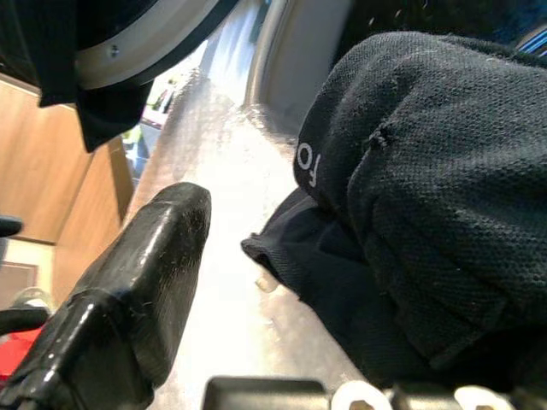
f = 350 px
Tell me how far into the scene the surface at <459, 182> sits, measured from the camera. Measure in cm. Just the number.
6
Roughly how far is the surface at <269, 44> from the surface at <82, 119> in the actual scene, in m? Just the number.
0.18
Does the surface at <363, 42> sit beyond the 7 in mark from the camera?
No
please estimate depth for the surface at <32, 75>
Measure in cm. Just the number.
25
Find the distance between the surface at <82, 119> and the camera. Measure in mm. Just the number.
307
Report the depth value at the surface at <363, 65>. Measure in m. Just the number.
0.10
